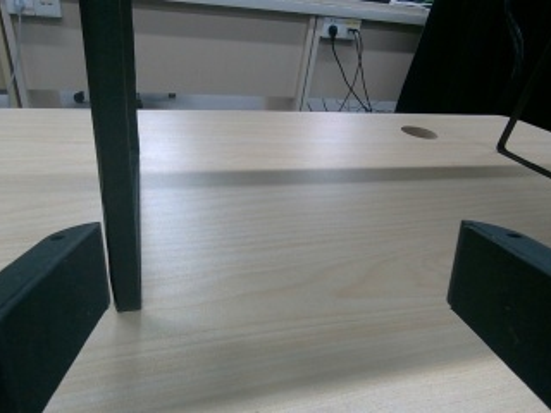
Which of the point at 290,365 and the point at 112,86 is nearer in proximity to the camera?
the point at 112,86

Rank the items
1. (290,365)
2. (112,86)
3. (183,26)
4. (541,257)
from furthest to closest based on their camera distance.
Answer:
1. (183,26)
2. (290,365)
3. (112,86)
4. (541,257)

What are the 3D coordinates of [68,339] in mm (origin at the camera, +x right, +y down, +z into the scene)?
(-42, 27, 72)

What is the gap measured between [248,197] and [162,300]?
0.397 feet

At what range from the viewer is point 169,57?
4.389 ft

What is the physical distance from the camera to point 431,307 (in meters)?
0.209

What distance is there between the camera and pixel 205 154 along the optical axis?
13.66 inches

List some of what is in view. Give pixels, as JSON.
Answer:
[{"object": "wire leg", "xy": [544, 171]}]

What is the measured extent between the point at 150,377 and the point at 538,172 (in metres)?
0.426

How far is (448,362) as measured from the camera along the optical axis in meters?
0.178

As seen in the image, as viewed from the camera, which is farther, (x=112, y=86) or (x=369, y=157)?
(x=369, y=157)

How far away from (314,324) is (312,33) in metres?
1.453

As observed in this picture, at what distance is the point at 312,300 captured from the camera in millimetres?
201

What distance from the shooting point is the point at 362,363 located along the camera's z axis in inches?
6.71

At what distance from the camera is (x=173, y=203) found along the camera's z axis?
265 mm

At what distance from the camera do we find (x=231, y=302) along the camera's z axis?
0.628 feet

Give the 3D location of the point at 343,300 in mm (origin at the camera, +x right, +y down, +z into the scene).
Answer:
(36, 50, 204)

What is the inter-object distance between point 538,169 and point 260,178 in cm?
30.2
